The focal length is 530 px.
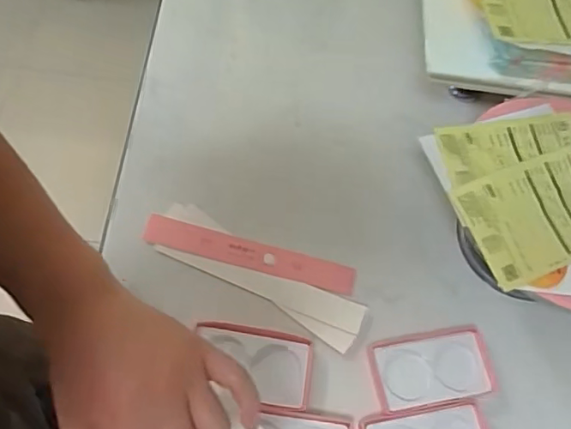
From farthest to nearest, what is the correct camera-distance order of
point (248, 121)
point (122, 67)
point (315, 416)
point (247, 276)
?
point (122, 67), point (248, 121), point (247, 276), point (315, 416)

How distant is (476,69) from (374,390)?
0.425m

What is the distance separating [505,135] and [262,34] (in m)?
0.421

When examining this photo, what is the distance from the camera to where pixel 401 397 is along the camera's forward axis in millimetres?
639

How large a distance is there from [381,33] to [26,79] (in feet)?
4.043

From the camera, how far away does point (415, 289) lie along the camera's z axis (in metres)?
0.713

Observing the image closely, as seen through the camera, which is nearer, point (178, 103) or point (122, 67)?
point (178, 103)

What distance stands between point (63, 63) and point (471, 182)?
1.447 m

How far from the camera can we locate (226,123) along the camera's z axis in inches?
31.51

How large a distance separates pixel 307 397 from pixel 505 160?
0.371m

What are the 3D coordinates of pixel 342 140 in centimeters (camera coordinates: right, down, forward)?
(8.4, -11.0, 79.0)

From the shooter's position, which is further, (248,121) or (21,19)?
(21,19)

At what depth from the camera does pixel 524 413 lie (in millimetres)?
649

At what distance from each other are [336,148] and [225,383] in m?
0.510

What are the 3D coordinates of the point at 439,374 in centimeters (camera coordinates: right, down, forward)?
(18.7, 19.4, 65.0)

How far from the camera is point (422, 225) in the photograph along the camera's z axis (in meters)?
0.744

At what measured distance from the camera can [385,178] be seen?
2.513 feet

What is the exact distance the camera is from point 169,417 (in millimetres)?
300

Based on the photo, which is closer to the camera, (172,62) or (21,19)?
(172,62)

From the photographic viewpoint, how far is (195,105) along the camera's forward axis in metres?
0.809

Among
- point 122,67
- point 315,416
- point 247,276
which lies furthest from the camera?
point 122,67

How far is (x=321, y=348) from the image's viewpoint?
0.656 meters

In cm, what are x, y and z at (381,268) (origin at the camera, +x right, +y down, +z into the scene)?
(13.0, 7.3, 72.0)
